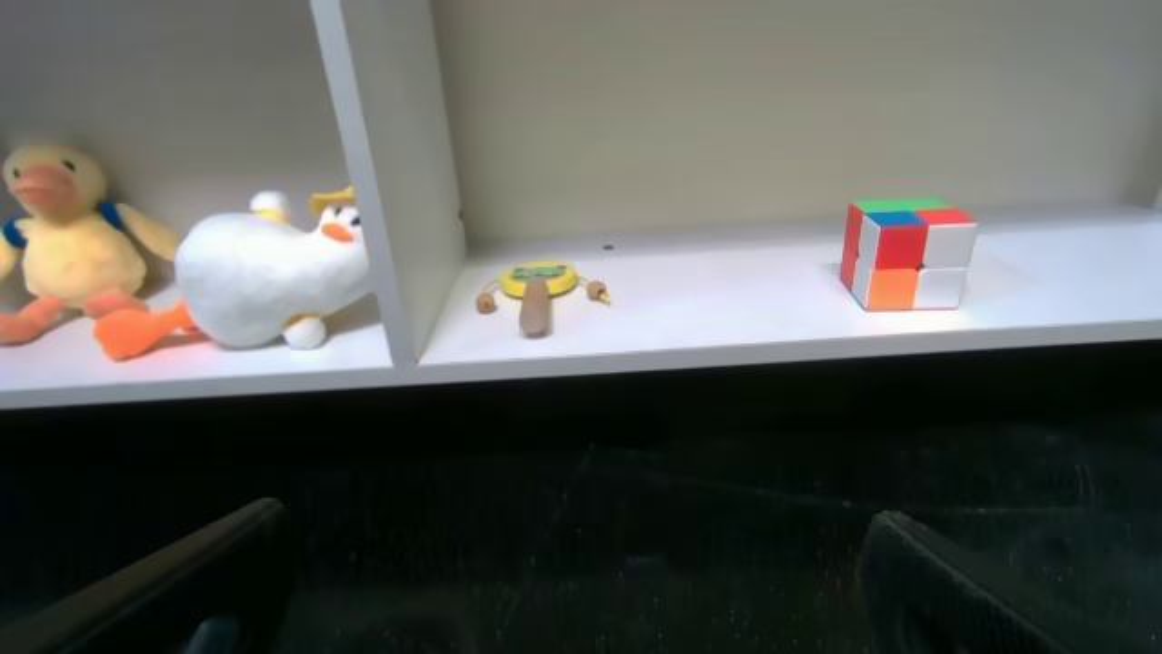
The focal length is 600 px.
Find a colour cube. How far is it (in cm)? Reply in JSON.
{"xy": [910, 237], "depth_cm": 30.4}
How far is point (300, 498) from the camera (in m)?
0.358
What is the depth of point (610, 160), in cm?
42.6
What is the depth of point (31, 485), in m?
0.395
